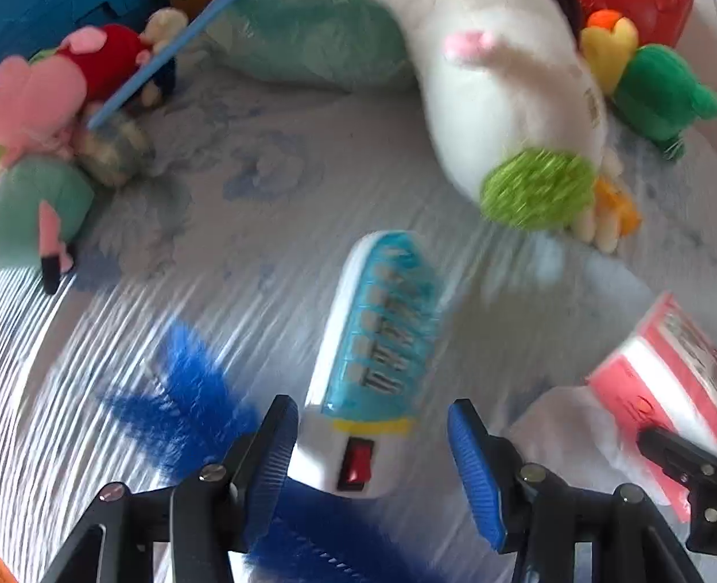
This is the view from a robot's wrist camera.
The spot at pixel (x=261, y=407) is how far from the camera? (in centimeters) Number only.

17

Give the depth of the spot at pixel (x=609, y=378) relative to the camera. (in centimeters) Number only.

15

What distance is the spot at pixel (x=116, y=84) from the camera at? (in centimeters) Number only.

23

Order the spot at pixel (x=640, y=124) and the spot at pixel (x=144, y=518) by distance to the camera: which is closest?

spot at pixel (x=144, y=518)

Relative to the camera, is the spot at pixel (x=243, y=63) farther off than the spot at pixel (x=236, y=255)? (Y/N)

Y.

